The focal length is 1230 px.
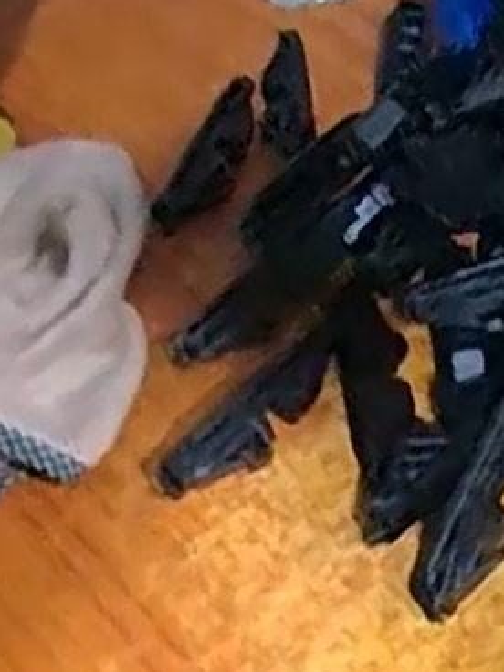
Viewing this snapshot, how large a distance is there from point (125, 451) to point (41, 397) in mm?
31

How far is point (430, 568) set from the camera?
0.356m

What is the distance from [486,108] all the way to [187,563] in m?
0.191

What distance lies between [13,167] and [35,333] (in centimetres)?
8.9

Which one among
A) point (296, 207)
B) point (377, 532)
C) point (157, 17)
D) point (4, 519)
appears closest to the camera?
point (377, 532)

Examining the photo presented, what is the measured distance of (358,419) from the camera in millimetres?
405

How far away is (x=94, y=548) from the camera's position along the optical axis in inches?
15.13

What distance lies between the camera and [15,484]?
1.287 feet

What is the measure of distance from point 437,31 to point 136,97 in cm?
12.9

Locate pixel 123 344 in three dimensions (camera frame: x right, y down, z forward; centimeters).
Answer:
(-4.2, 0.2, 41.7)

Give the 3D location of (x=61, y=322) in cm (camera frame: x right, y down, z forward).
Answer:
(-6.0, -0.5, 39.7)

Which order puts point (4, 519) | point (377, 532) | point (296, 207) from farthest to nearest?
1. point (296, 207)
2. point (4, 519)
3. point (377, 532)

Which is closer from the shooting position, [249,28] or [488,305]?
[488,305]

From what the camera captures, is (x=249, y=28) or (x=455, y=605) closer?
(x=455, y=605)

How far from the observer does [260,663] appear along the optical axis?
0.359m

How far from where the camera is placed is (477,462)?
36.3 centimetres

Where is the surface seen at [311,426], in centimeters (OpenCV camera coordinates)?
(1.9, 2.9, 40.3)

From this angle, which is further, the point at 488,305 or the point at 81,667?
the point at 488,305

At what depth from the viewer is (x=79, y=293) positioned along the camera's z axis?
39.7 centimetres

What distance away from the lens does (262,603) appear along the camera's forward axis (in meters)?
0.370

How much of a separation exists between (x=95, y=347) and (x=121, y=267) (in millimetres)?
29

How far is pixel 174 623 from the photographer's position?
1.204 ft

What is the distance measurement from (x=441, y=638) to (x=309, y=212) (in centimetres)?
15.7
